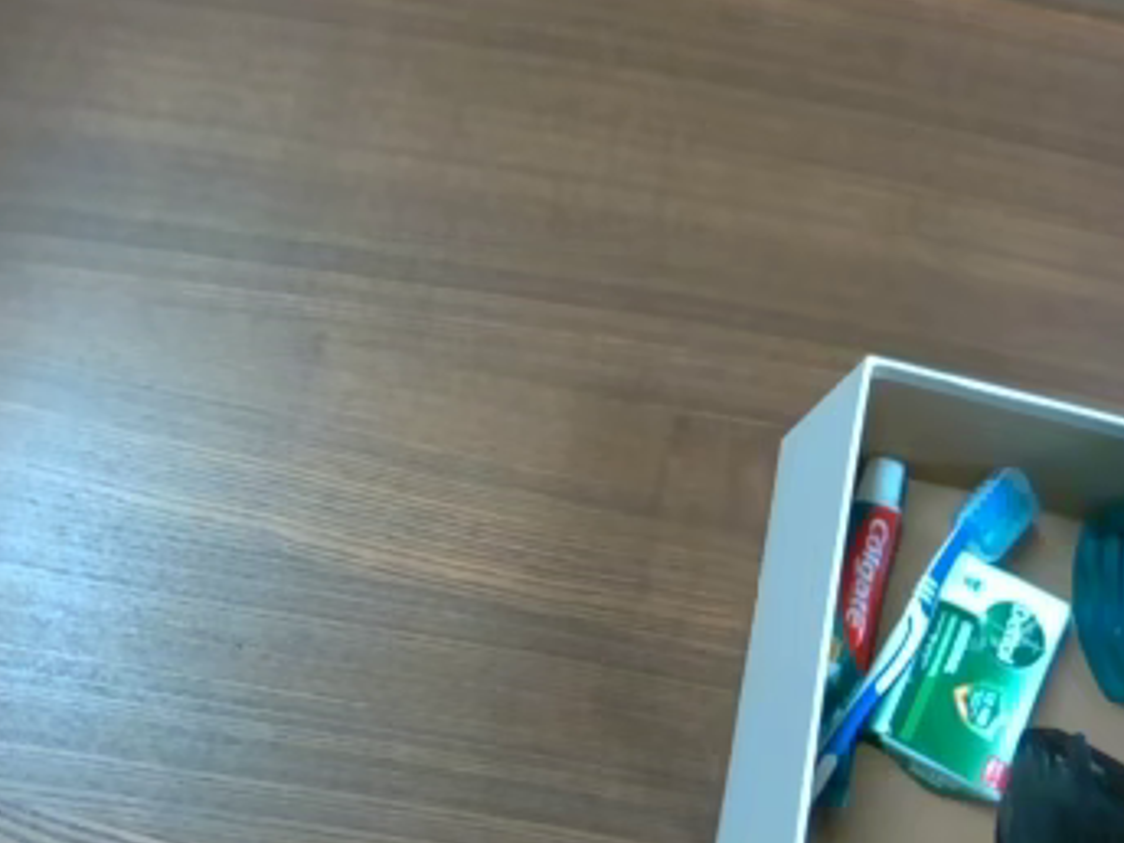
Prompt: Is the measured width of the green soap pack below 3 cm? Return a boolean.
Response: False

Prompt: To get the red Colgate toothpaste tube onto the green soap pack, is the required image direction down or up?
Response: Down

Prompt: Please say which way the red Colgate toothpaste tube must be moved horizontally for it to be centred in this photo.
Response: Left

Prompt: Is it left or right that the green soap pack needs to move in order to be horizontally centred in the image?
Response: Left

